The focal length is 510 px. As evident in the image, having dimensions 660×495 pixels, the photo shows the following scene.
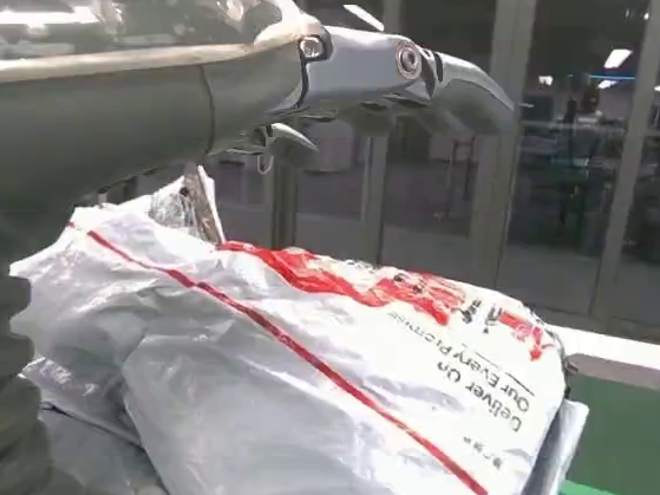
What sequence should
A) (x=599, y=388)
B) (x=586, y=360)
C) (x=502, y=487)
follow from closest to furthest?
(x=502, y=487)
(x=599, y=388)
(x=586, y=360)

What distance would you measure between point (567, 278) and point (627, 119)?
931 millimetres

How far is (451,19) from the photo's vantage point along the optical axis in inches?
111.86

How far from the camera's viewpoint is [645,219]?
2.718 meters

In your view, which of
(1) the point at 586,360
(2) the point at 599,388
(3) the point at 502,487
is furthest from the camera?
(1) the point at 586,360

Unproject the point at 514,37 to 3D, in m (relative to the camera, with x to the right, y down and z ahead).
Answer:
(1.004, -1.145, 2.732)

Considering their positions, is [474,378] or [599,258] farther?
[599,258]

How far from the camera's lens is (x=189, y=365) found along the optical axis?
0.774 ft

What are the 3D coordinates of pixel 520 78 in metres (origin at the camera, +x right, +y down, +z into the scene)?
(1.049, -0.931, 2.763)

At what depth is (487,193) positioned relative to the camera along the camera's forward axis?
2.958 metres

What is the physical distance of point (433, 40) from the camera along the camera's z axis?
289.9 centimetres

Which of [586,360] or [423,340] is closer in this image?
[423,340]

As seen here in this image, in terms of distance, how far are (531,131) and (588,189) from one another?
0.457 metres

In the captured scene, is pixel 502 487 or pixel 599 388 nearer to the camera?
pixel 502 487

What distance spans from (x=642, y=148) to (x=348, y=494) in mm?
3045

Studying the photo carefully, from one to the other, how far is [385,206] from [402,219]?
13.1 cm

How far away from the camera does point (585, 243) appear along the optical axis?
2.851m

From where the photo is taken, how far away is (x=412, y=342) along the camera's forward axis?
0.241 m

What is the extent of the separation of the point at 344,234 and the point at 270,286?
10.072ft

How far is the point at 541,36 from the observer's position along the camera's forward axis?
2.722 metres

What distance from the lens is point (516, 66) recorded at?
275.9 cm

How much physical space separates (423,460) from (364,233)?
3.069 m

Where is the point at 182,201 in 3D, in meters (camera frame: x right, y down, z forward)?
(-0.104, -0.033, 0.373)
